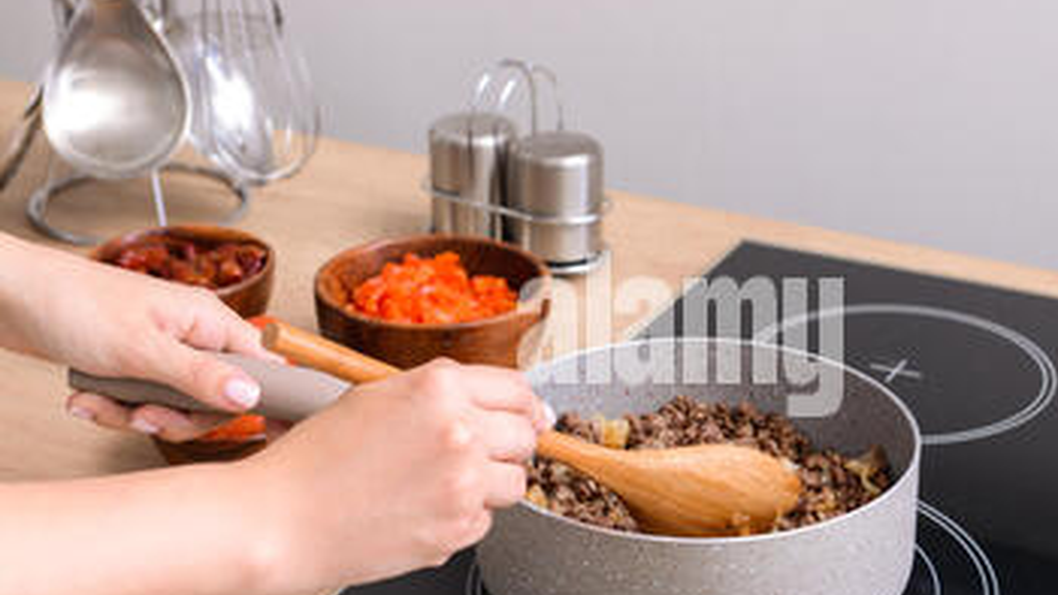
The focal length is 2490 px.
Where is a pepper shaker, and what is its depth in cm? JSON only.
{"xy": [557, 197], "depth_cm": 140.9}
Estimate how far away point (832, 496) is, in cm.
110.9
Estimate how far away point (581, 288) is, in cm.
142.0
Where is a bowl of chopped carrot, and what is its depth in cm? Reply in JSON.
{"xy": [436, 300], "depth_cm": 127.5}
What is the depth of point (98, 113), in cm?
142.8
